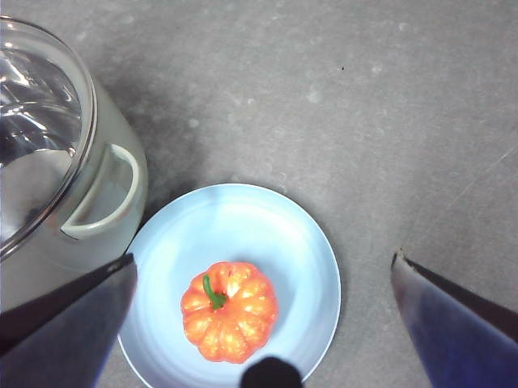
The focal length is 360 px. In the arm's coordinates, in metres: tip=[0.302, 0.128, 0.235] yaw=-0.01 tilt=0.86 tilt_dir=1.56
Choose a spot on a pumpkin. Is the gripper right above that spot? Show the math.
Pumpkin: pixel (229, 311)
Going straight down, the gripper lands at: (262, 328)
Offset right in the picture ≈ -0.026 m
Offset up in the picture ≈ 0.012 m
Picture right, in the arm's axes = (cos(yaw), sin(yaw)) = (cos(-0.01), sin(-0.01)) = (1.000, -0.010)
Picture up, in the arm's axes = (-sin(yaw), cos(yaw)) = (0.010, 1.000)
Move = offset right · picture right + offset up · picture up = -0.026 · (1.000, -0.010) + 0.012 · (0.010, 1.000) = (-0.026, 0.012) m
New position = tip + move = (0.302, 0.128) + (-0.026, 0.012) = (0.276, 0.140) m
Distance to move = √((-0.026)² + 0.012²) = 0.029 m
Lined up (within 0.02 m)? 0.029 ≥ 0.02, so no
